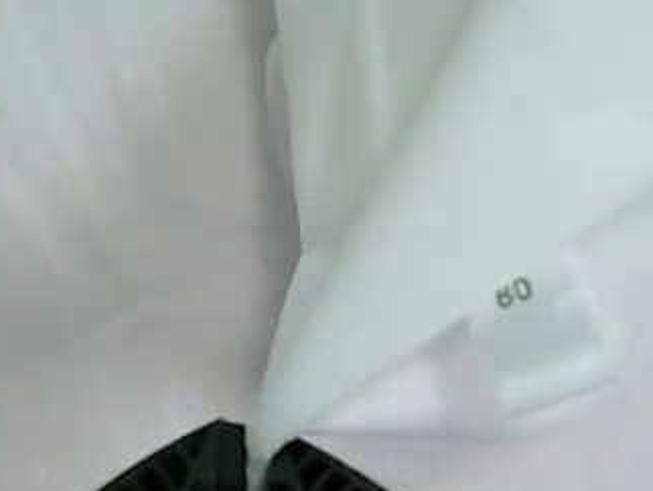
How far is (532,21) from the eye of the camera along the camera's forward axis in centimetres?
15.5

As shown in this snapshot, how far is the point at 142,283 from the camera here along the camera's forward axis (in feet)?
0.605

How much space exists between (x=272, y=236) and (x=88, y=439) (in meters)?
0.060

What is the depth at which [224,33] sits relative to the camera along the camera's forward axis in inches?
6.88

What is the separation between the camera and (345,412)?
0.164 m

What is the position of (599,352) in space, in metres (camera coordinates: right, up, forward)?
(0.049, -0.019, 0.166)

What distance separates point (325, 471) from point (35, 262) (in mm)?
93

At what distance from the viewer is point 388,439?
0.177 m

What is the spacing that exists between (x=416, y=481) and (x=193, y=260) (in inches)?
2.50

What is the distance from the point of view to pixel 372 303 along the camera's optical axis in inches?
6.08

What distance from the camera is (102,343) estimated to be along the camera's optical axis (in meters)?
0.188

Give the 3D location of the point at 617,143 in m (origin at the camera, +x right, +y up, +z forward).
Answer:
(0.049, 0.017, 0.157)

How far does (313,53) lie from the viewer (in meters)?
0.165

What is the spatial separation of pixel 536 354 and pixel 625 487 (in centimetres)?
3.8

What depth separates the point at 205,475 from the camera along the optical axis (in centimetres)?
11.7

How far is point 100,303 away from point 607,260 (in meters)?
0.099

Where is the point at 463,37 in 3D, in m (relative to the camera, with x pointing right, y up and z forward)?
(0.022, 0.034, 0.155)

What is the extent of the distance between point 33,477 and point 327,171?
0.095 meters
